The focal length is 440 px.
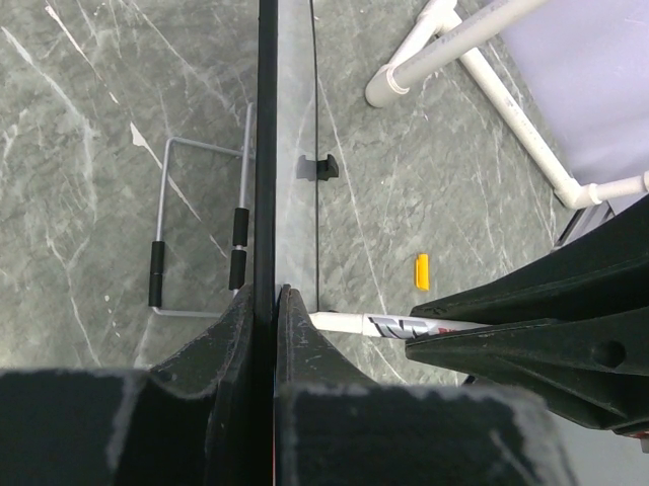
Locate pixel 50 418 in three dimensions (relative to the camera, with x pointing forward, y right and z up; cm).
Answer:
(3.2, -2.1, -1.4)

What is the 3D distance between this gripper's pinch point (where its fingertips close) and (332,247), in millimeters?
310

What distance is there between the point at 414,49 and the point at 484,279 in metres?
0.31

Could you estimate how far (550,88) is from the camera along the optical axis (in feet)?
2.50

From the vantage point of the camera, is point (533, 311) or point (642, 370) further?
point (533, 311)

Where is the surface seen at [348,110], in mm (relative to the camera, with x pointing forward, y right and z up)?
(501, 26, 150)

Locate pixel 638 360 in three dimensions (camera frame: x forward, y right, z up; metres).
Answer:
(0.128, 0.087, -0.033)

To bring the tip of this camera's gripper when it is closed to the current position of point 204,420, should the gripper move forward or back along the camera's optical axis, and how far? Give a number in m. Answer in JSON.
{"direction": "back", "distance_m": 0.099}

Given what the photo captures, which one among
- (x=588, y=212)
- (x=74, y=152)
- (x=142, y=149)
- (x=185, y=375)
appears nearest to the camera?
(x=185, y=375)

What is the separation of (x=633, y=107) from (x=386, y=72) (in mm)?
466

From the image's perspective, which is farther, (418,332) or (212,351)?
(418,332)

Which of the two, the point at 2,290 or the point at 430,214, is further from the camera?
the point at 430,214

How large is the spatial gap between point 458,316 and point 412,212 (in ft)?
1.16

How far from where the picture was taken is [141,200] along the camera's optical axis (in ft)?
1.16

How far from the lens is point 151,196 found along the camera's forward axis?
0.36 metres

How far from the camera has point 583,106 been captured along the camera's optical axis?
0.75 meters

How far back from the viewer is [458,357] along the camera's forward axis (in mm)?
180

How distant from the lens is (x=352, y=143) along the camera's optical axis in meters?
0.50

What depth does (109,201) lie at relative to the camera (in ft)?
1.11

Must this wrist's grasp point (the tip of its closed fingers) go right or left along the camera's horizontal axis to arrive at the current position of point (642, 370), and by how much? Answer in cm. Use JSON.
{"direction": "right", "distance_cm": 10.6}

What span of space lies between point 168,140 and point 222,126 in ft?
0.19

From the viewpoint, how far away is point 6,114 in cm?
30.6

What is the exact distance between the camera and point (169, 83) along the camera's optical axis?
0.38m

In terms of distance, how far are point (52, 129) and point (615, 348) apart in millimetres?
371

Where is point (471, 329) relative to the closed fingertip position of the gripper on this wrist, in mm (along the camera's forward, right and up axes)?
(26, 74, -15)

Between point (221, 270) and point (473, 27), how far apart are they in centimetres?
31.0

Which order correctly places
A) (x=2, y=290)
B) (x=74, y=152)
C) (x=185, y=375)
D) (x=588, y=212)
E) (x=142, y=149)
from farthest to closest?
(x=588, y=212), (x=142, y=149), (x=74, y=152), (x=2, y=290), (x=185, y=375)
